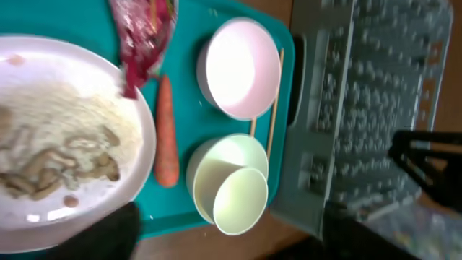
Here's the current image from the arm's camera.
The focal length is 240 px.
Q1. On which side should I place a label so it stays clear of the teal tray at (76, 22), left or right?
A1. Right

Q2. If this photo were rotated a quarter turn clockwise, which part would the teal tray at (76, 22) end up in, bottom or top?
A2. Top

